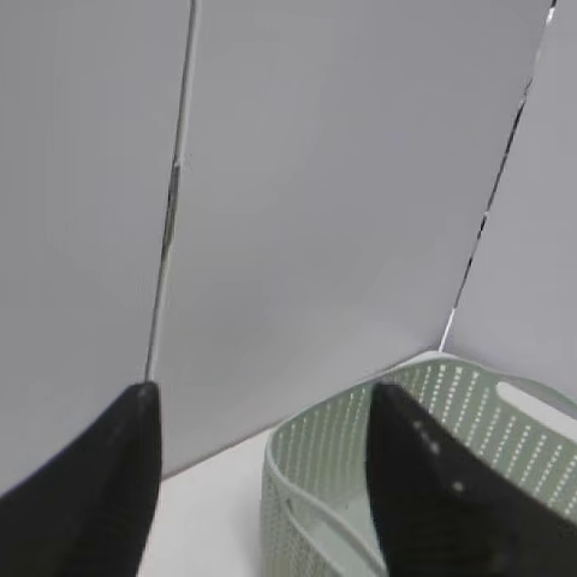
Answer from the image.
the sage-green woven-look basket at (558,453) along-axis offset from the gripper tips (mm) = 211
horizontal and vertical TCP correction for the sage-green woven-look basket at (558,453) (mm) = 190 to the right, then 169 down
